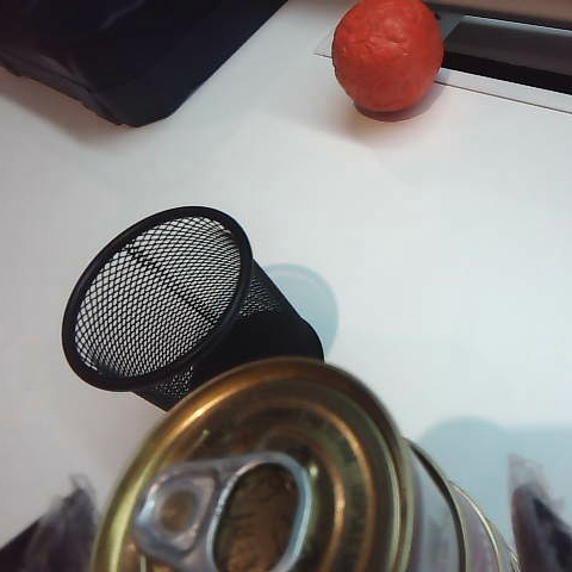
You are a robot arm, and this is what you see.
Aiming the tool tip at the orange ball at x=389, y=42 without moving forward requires 2.5 cm right and 3.4 cm up.
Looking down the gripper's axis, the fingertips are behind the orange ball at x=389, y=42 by 30.2 cm.
